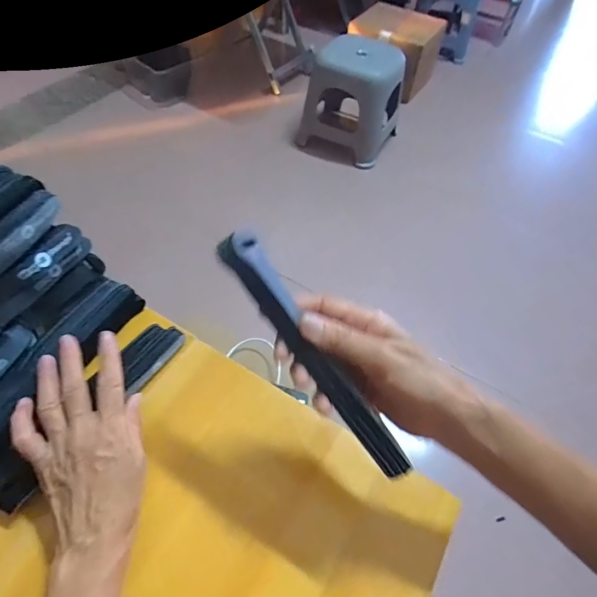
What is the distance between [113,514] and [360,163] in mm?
1363

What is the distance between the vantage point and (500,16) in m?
1.90

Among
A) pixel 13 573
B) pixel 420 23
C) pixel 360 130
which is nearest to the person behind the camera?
pixel 13 573

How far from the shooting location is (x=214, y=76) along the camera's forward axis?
1687 millimetres

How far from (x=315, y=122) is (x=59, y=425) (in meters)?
1.32

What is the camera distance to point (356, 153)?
1409 mm

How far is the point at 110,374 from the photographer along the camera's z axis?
0.34 metres

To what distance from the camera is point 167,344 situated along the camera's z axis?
419 mm

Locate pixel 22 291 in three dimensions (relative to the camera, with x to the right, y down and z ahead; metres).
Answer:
(-0.264, -0.007, 0.388)

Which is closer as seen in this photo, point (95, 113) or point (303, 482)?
point (303, 482)

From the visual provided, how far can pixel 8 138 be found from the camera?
71.49 inches

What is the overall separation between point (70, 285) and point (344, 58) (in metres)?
1.32

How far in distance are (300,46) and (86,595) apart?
1.94 meters

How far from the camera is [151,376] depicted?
404mm

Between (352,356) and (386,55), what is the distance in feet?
4.53

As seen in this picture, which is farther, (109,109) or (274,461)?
(109,109)

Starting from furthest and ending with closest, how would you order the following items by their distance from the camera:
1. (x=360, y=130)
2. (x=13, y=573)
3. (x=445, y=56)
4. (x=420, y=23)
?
1. (x=445, y=56)
2. (x=420, y=23)
3. (x=360, y=130)
4. (x=13, y=573)

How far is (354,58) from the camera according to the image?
1.36 m

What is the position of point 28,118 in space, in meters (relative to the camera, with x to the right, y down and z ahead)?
(-1.213, -0.809, 1.824)

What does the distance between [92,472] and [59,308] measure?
189 mm

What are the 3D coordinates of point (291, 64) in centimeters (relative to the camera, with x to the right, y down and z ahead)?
(-2.9, -98.4, 170.6)

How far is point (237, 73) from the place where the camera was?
1.70m

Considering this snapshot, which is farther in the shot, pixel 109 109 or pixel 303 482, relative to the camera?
pixel 109 109
